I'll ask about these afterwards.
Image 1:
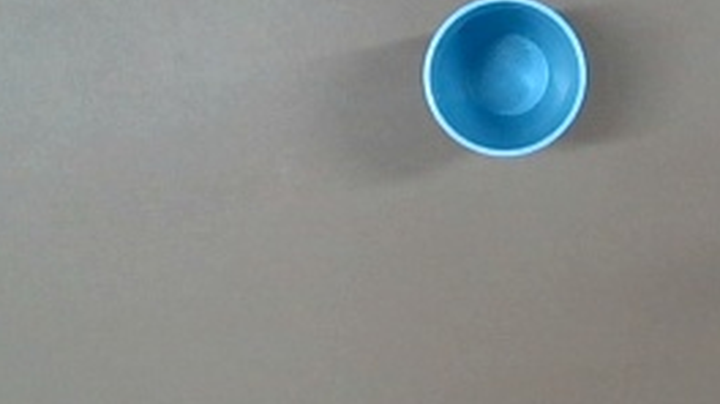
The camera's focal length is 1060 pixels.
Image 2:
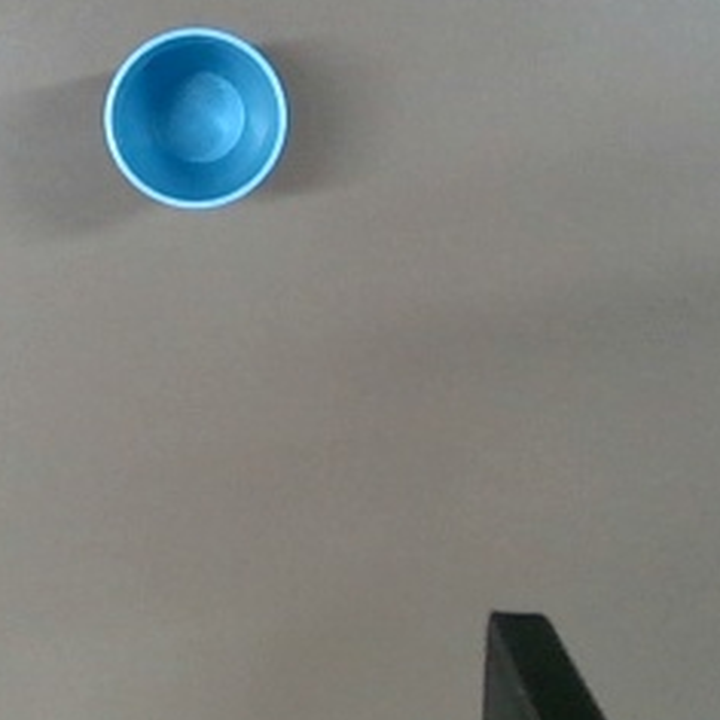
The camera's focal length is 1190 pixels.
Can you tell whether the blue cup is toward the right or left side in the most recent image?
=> left
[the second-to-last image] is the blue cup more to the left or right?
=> right
